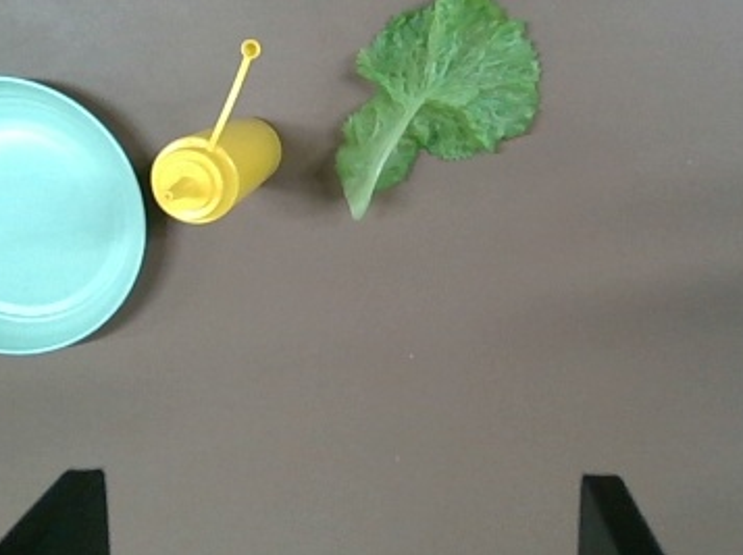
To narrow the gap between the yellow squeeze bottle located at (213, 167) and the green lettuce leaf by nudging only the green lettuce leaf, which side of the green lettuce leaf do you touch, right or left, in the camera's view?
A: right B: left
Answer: A
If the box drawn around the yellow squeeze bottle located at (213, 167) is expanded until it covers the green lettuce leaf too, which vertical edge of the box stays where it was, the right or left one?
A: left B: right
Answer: A
